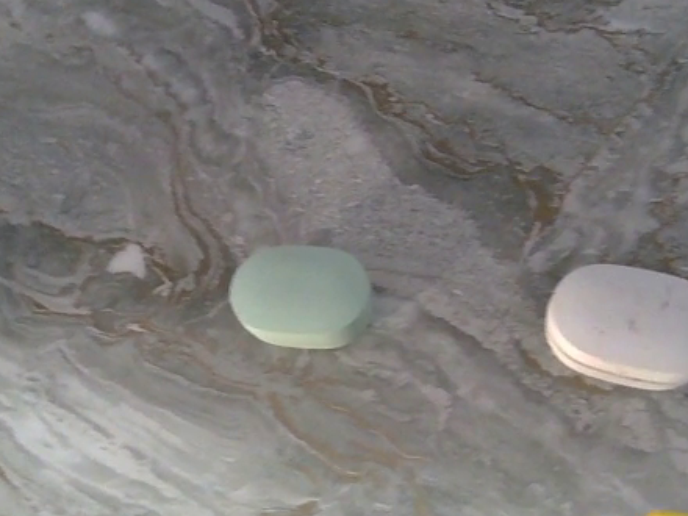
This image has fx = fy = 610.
(1) To grasp the green case @ (302, 294), what opening width is needed?
Solution: approx. 6.0 cm
(2) How far is the green case @ (302, 294) from me, looking through this camera?
Solution: approx. 25.1 cm
(3) Distance, the green case @ (302, 294) to the white case @ (637, 327)?
Solution: approx. 12.6 cm
